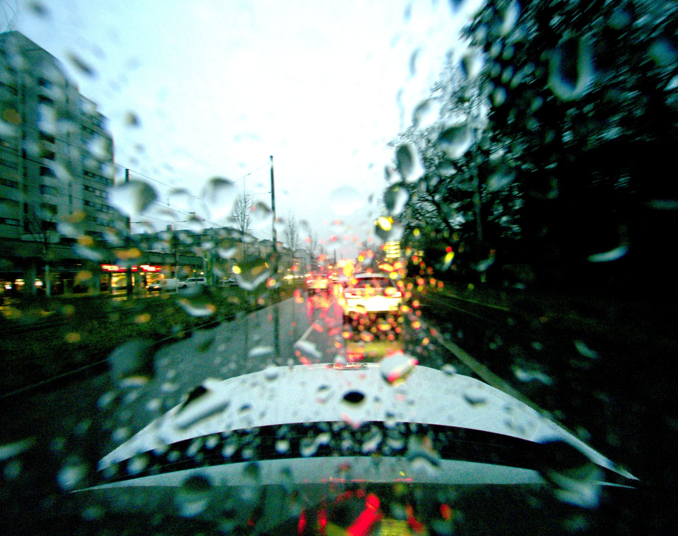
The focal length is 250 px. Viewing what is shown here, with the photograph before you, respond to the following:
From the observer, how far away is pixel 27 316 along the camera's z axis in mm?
11676

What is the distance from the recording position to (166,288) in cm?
3999

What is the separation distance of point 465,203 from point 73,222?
59.3 m

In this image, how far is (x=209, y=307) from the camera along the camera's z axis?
38.1 feet

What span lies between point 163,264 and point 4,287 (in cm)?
1969

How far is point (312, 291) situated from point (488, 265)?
38.9 ft

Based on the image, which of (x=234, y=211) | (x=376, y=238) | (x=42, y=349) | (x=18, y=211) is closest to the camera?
(x=42, y=349)

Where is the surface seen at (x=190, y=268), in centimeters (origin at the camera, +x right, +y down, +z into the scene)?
(-3496, 35, 5783)

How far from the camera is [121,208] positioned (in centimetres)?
6221

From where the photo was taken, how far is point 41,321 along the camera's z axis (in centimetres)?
946

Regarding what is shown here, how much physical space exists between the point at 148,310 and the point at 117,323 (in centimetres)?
354

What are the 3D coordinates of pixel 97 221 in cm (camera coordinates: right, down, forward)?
(-4962, -903, 5111)

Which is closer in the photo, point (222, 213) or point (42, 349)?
point (42, 349)

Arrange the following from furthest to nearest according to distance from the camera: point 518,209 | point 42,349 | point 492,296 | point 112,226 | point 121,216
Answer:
point 121,216 → point 112,226 → point 492,296 → point 518,209 → point 42,349

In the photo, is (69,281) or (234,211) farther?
(69,281)

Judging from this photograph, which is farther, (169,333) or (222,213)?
(222,213)

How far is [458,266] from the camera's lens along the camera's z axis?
15814 millimetres

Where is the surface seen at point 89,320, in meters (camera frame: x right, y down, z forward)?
(-9.18, 1.91, 9.16)

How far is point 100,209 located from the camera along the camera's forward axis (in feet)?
172

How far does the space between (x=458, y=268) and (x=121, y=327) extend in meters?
15.9

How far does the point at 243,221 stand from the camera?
13.2 metres

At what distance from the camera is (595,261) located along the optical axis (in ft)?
20.6

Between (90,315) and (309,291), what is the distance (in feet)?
38.6
